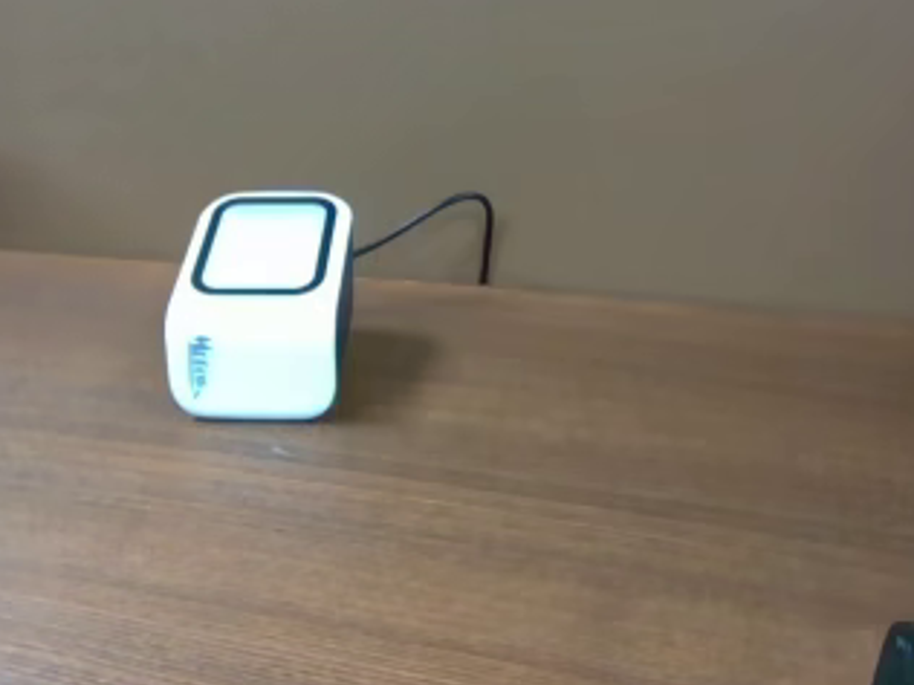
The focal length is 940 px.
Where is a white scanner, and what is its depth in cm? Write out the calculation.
Location: (258, 319)
Edges: (169, 306), (348, 306)
Span in pixels = 348 - 169 = 179 px
Real span ≈ 9.3 cm
Depth = focal length × real span / span in pixels = 940 × 9.3 / 179 = 48.8 cm
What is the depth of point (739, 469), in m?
0.445
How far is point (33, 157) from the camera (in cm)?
70.4
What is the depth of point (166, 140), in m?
0.670
